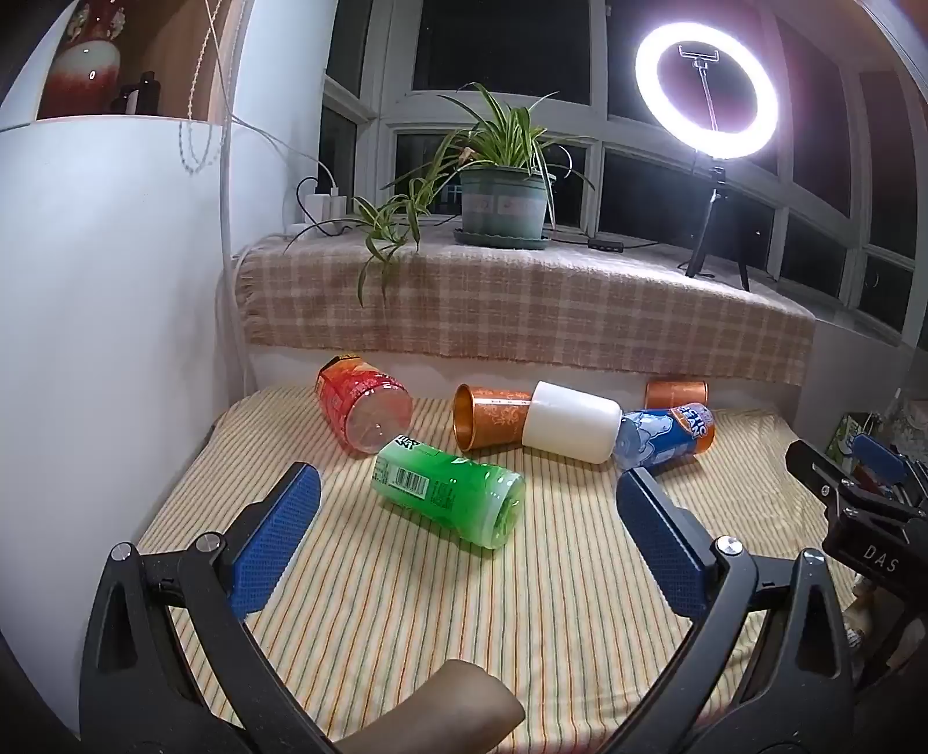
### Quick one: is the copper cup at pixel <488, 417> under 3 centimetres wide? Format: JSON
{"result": false}

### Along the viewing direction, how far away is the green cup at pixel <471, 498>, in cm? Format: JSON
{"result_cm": 24.5}

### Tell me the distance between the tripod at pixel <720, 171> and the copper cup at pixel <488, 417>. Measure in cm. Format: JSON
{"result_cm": 53.0}

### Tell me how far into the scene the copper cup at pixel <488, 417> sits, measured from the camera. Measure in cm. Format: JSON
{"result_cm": 35.1}

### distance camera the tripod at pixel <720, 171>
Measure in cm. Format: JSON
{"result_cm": 39.7}

